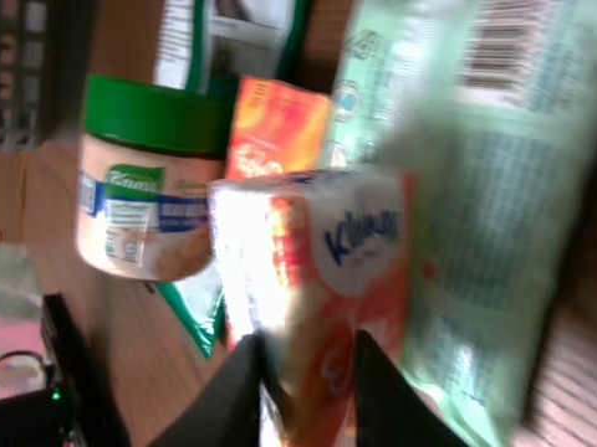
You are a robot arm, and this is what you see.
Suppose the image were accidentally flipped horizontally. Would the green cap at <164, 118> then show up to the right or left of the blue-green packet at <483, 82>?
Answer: right
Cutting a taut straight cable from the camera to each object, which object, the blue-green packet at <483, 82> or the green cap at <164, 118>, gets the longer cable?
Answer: the green cap
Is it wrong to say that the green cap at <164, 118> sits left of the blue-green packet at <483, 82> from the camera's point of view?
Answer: no
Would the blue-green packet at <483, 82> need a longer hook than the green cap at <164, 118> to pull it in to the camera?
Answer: no
